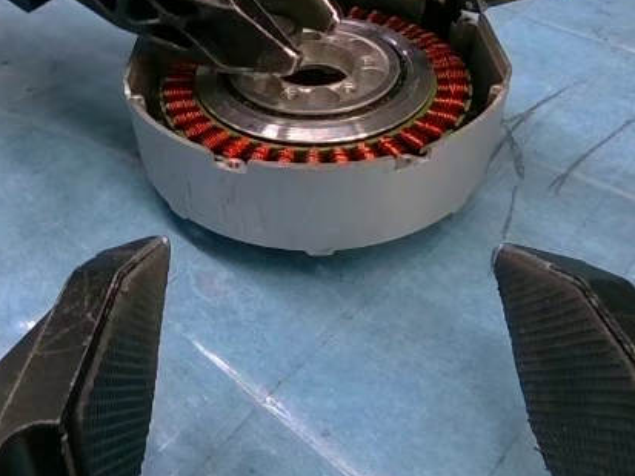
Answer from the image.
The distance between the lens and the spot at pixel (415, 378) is 126 mm.
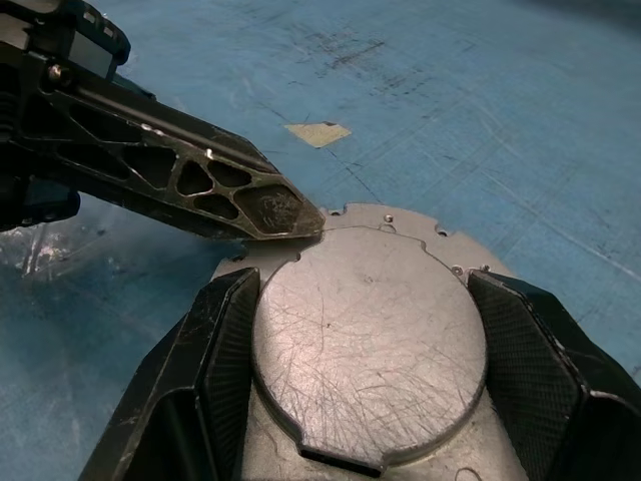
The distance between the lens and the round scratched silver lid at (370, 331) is 92 mm.
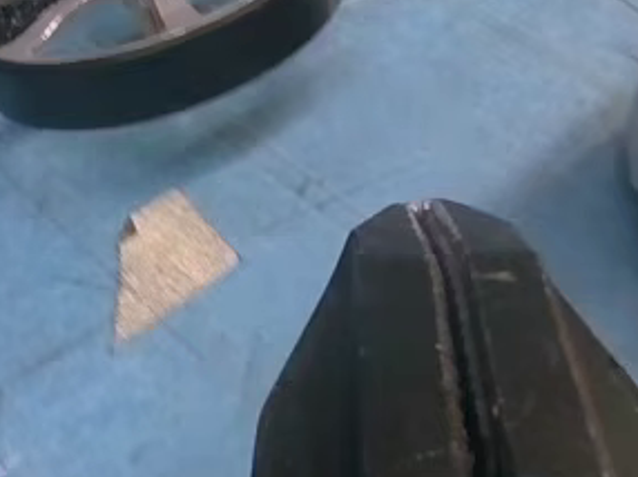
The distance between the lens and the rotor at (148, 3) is 174 mm.
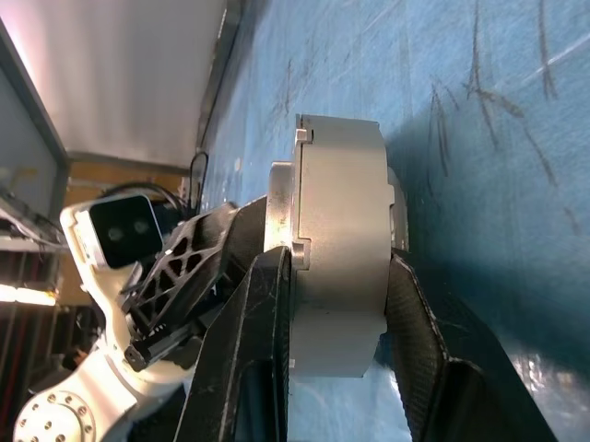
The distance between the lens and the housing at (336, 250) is 89 mm.
